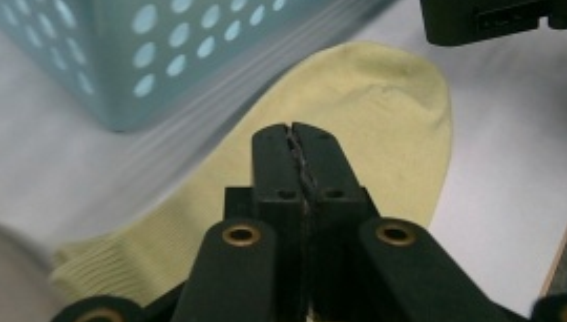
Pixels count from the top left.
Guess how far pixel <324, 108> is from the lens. Roughly 18.5 cm.
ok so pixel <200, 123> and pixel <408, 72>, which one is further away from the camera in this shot Pixel <408, 72> is further away.
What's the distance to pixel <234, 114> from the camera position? 18.4 cm, roughly.
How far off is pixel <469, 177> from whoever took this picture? It's about 19.3 cm away.
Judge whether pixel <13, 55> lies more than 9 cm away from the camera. Yes.
